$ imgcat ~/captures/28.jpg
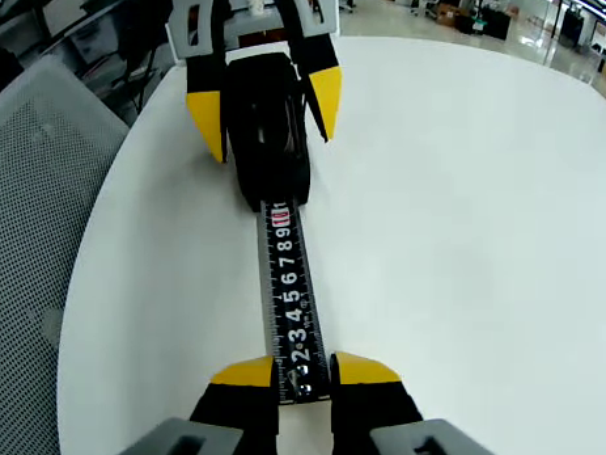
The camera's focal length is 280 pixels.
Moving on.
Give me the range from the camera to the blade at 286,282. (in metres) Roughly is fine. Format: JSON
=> {"answer_m": 0.14}
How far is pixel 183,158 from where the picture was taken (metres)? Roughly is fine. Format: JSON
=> {"answer_m": 0.23}
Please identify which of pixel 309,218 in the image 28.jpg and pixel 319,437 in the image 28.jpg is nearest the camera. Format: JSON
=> {"answer": "pixel 319,437 in the image 28.jpg"}
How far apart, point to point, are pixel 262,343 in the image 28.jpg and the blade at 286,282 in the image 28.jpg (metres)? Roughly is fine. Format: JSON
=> {"answer_m": 0.04}
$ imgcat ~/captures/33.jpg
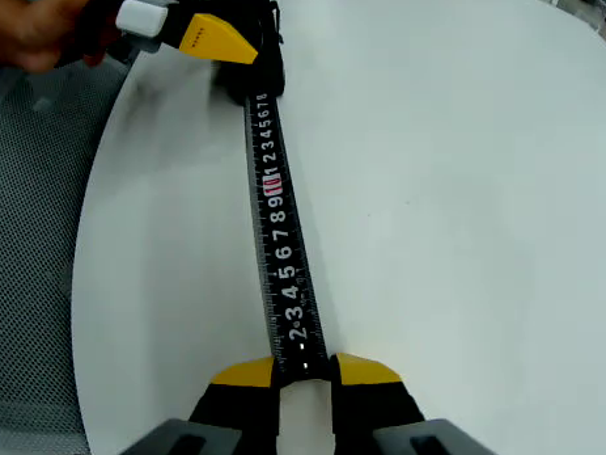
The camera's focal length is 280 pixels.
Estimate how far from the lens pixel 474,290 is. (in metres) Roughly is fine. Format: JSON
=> {"answer_m": 0.13}
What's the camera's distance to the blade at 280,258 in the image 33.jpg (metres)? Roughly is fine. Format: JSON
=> {"answer_m": 0.13}
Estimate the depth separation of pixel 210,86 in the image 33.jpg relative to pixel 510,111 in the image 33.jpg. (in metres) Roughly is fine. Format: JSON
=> {"answer_m": 0.05}
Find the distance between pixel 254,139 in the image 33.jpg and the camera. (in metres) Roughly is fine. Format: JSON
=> {"answer_m": 0.17}
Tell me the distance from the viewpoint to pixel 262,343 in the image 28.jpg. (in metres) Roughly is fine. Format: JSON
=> {"answer_m": 0.14}
